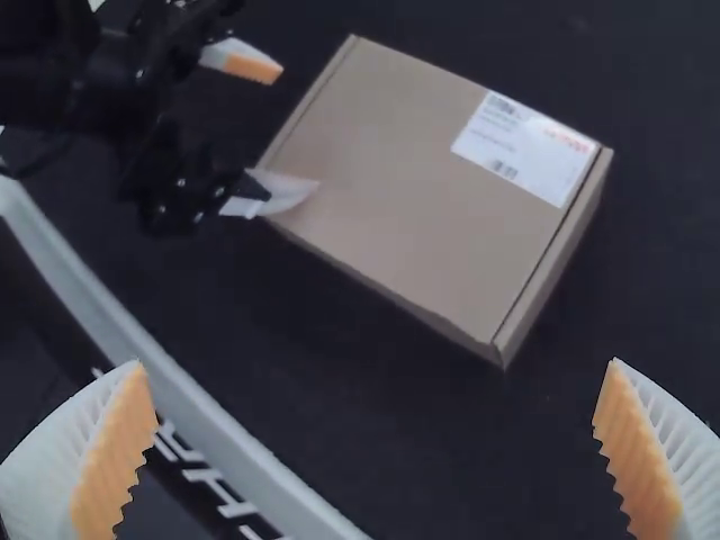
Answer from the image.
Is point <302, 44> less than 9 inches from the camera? no
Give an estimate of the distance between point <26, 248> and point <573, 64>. 20.3 inches
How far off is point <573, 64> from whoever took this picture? 16.8 inches
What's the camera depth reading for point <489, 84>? 17.2 inches
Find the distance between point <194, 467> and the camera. 15.5 inches
